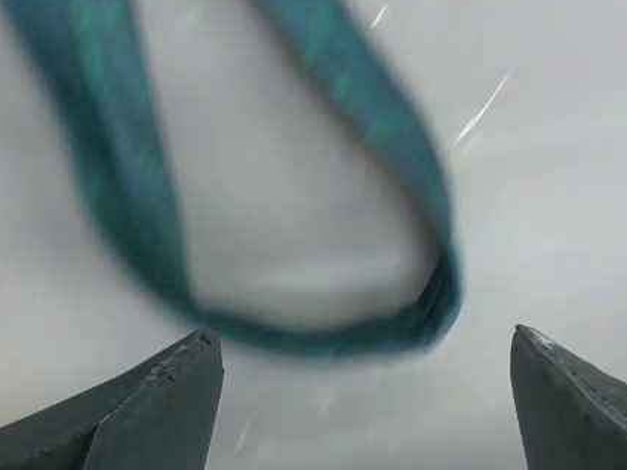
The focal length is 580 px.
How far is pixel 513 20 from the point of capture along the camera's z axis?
0.21 metres

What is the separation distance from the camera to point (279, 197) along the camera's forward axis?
223 mm

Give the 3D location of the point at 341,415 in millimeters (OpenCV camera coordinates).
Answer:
(12, 75, 237)

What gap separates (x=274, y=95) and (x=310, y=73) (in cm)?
1.5

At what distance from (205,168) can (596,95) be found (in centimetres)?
15.1

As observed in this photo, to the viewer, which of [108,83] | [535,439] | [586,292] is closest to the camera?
[535,439]

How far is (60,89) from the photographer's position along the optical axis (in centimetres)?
21.1

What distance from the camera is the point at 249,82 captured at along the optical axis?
8.50 inches

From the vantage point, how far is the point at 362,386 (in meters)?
0.23

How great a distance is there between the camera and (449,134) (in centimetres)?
21.8

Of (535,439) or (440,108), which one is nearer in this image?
(535,439)

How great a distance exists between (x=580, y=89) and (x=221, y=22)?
5.31 inches

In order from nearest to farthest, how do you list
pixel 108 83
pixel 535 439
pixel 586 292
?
pixel 535 439 < pixel 108 83 < pixel 586 292

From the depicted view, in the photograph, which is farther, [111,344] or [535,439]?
[111,344]

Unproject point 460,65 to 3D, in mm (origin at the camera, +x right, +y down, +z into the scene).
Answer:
(54, -62, 214)

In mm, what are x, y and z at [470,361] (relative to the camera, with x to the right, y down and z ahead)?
(65, 52, 233)

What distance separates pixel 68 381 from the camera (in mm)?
235

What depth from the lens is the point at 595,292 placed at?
0.23 m

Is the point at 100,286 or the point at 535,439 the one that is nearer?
the point at 535,439

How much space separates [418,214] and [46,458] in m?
0.17

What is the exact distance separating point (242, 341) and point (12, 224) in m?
0.10

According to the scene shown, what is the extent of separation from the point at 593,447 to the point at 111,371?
0.19m

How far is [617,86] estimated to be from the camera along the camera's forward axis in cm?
21.4
